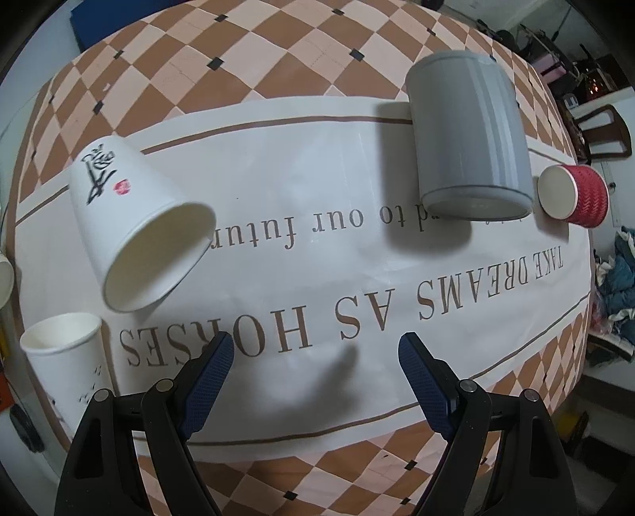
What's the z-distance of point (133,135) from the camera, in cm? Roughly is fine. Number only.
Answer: 13
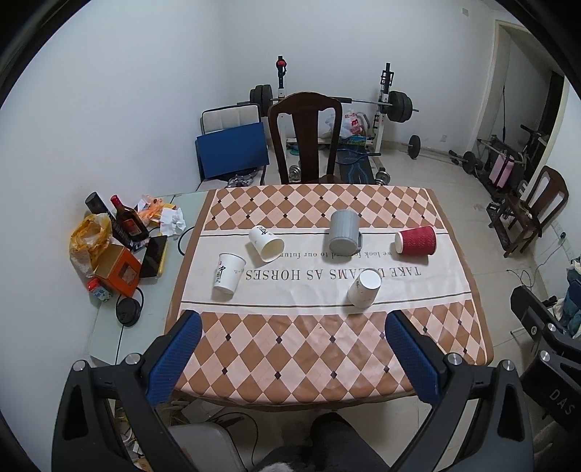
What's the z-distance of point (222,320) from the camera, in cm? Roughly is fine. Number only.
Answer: 53
